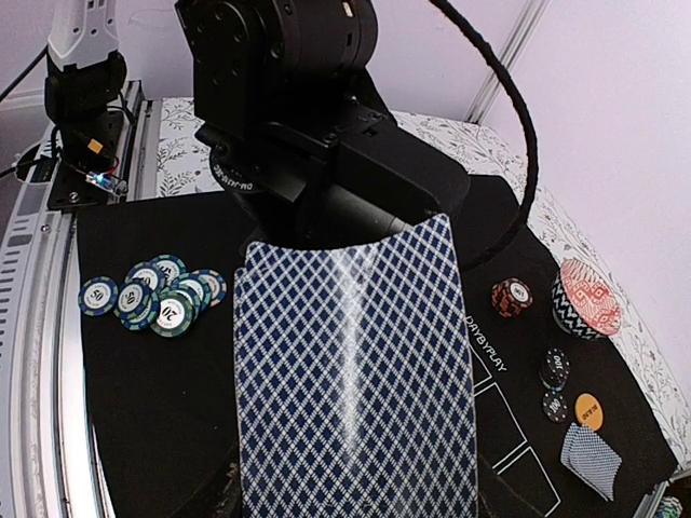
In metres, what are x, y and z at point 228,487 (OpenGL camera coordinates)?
(-0.025, -0.048, -0.064)

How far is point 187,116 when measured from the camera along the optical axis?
0.475m

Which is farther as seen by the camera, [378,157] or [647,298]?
[647,298]

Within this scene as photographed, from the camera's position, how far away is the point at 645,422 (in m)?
0.349

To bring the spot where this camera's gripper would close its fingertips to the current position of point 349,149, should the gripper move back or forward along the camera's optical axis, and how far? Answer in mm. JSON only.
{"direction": "forward", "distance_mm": 45}

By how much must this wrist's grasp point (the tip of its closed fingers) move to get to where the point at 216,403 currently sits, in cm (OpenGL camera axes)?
(-10.1, -5.8, -15.8)

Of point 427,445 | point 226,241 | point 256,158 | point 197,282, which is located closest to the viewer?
point 427,445

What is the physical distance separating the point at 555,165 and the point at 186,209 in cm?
67.3

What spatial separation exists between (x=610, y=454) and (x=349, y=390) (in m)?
0.425

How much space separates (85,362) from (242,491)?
25.2 centimetres

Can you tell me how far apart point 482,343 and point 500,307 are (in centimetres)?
5.7

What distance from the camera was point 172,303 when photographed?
27.8 centimetres

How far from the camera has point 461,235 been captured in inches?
18.30

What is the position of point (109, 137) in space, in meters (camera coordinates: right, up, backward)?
(-0.286, 0.143, -0.363)

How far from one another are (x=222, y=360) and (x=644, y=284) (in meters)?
0.660

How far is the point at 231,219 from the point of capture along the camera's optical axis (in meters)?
0.364

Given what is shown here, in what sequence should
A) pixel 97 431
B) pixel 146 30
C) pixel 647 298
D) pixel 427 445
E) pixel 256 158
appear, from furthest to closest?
1. pixel 647 298
2. pixel 146 30
3. pixel 97 431
4. pixel 256 158
5. pixel 427 445

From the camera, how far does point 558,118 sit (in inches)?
24.49

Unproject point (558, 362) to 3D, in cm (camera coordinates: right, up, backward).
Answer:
(23.9, -11.9, -35.8)

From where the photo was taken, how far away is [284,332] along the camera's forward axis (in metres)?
0.083

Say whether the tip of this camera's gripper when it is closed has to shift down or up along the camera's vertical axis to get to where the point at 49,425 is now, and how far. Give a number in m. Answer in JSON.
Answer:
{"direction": "down", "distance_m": 0.073}

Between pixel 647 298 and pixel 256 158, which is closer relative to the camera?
pixel 256 158

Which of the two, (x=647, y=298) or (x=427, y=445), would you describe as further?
(x=647, y=298)

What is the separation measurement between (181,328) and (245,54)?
0.738 feet

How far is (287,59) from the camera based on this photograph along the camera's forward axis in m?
0.116

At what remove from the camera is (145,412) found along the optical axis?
22.6cm

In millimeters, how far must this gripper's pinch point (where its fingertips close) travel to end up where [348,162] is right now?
102
